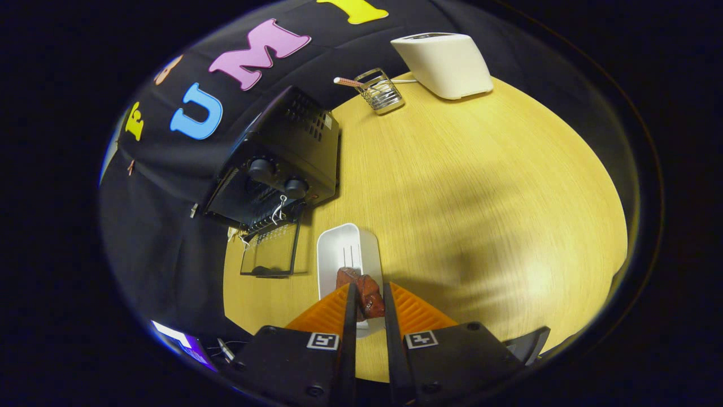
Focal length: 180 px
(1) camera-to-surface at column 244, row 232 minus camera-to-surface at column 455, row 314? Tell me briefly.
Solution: About 306 mm further away.
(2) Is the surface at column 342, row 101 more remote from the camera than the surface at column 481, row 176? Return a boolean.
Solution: True
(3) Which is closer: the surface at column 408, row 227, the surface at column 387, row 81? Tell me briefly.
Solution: The surface at column 408, row 227 is the nearer one.
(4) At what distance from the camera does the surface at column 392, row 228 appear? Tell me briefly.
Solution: The depth is 238 mm.
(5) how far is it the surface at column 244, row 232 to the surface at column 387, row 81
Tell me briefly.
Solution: Looks like 574 mm.
